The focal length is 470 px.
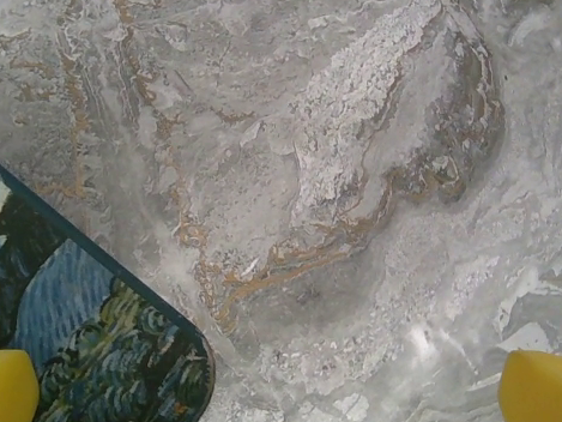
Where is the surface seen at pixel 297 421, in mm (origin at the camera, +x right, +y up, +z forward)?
(7, -86, 195)

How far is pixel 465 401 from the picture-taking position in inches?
9.12

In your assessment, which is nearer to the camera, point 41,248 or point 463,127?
point 41,248

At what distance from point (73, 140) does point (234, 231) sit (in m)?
0.073

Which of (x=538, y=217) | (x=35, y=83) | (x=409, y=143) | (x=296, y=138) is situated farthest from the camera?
(x=538, y=217)

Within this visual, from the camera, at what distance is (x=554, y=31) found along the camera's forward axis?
1.016 ft

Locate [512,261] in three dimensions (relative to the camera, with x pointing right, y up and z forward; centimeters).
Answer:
(12.5, -2.7, 25.9)

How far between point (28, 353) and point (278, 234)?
0.124 m

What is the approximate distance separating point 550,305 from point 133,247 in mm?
226

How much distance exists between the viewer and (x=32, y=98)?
173mm

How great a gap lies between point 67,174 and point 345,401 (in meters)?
0.148

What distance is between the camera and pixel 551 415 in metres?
0.081

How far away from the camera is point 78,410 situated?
0.097 m

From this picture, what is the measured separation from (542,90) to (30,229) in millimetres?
301

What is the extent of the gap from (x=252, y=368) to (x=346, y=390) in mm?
45

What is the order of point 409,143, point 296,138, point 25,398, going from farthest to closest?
point 409,143
point 296,138
point 25,398

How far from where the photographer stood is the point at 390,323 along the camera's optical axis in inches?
8.71

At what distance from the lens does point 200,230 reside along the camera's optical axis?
19.1 centimetres

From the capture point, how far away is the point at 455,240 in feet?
0.806

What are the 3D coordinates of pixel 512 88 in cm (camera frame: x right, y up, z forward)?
(13.7, 7.3, 28.3)

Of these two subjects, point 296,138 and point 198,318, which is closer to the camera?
point 198,318

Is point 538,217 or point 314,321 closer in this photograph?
point 314,321

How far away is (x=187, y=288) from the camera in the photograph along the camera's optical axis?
0.185 metres
